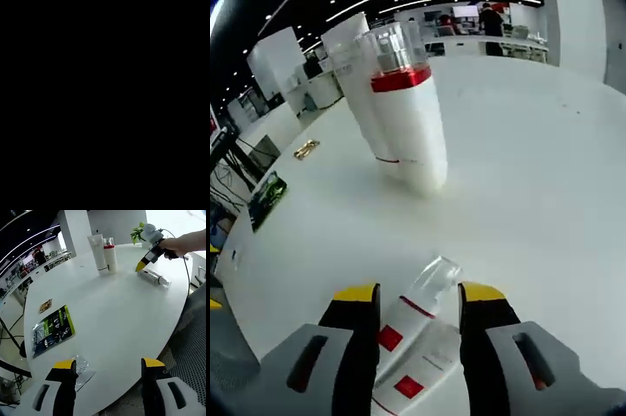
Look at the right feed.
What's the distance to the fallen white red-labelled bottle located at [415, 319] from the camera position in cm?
~10.3 cm
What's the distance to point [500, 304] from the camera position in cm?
~7.4 cm
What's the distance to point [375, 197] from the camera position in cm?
~22.2 cm
